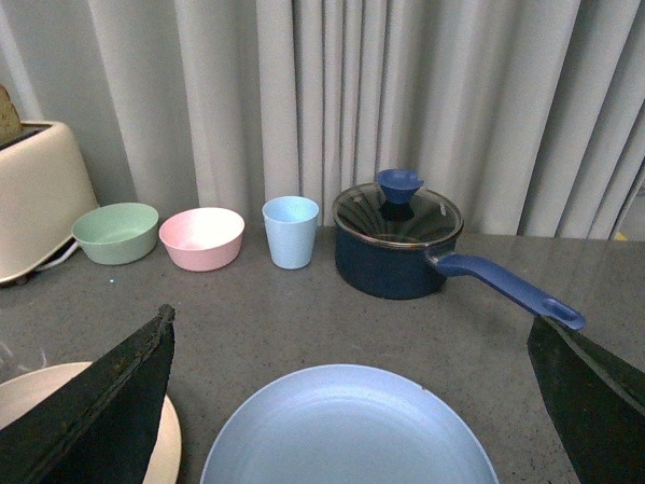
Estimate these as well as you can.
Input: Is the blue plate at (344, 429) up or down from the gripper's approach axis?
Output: down
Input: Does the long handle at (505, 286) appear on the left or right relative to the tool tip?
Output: right
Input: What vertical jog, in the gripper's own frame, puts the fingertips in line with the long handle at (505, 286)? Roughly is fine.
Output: down 0.19 m
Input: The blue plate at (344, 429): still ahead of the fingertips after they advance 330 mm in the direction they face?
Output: nope
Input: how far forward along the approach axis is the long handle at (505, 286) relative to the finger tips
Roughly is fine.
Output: 0.26 m
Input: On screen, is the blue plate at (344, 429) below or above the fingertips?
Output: below
